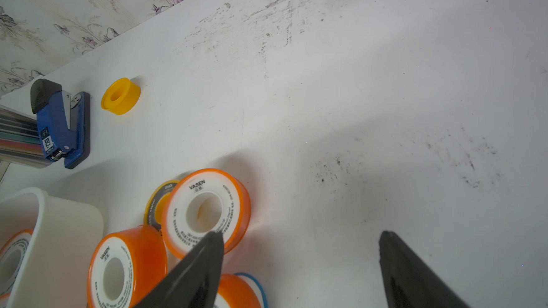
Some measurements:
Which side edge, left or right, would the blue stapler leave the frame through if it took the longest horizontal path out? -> right
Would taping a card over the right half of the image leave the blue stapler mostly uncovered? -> yes
